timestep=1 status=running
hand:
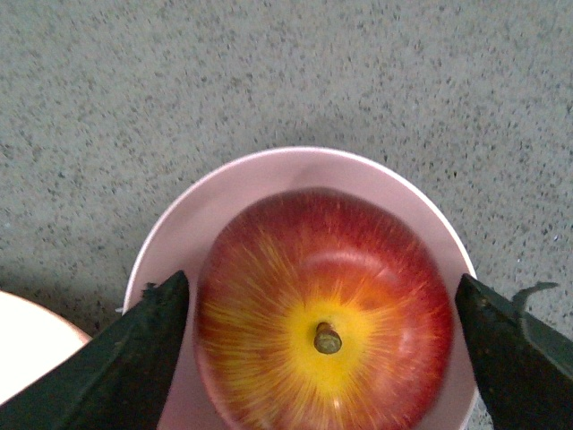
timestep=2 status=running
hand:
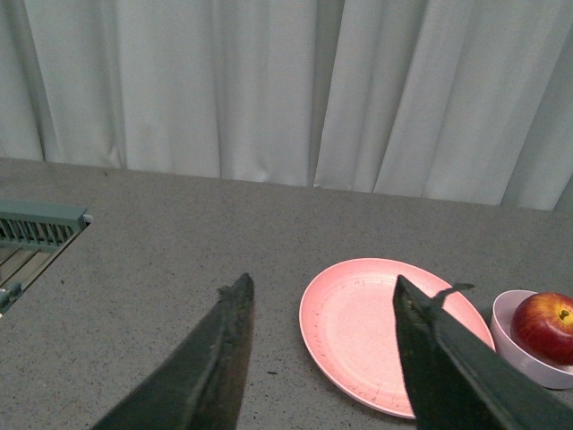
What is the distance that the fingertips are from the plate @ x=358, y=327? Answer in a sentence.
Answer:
The Euclidean distance from the gripper fingertips to the plate @ x=358, y=327 is 37.0 cm.
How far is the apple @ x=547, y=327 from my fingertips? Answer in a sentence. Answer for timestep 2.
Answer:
Measured at the fingertips, my distance to the apple @ x=547, y=327 is 41.5 cm.
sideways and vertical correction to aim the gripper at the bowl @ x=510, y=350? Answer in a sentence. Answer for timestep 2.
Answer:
Getting the TCP in line with the bowl @ x=510, y=350 takes 24.5 cm to the right and 26.2 cm down.
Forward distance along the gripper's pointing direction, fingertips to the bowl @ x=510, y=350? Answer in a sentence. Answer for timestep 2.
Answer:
The approach-axis offset between the TCP and the bowl @ x=510, y=350 is 19.4 cm.
